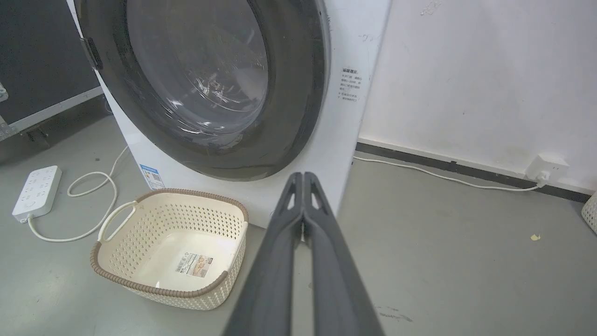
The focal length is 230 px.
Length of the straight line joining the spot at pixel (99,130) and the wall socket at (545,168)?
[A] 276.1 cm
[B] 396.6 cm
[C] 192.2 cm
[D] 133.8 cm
[C]
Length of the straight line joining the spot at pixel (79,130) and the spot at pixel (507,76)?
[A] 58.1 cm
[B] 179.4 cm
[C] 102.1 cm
[B]
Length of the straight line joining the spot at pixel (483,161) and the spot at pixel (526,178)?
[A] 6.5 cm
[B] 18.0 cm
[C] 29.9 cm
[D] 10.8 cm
[B]
